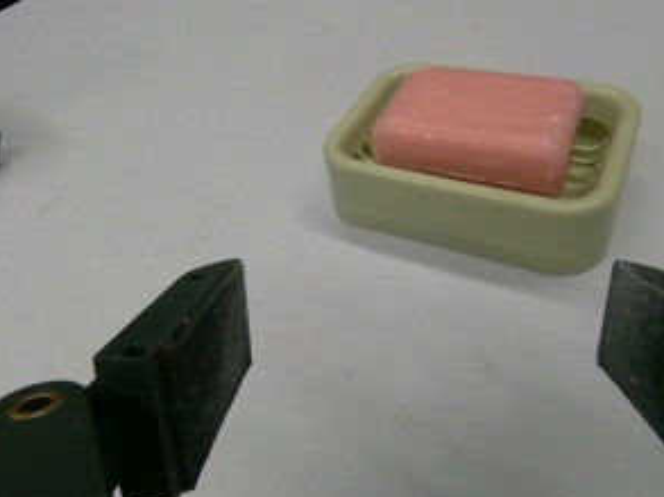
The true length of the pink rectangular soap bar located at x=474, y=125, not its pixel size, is 2.9in.
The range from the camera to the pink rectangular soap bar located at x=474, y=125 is 7.4in.
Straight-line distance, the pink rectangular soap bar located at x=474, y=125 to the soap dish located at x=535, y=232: 1.8in.
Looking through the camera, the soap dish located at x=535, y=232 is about 7.2in away.
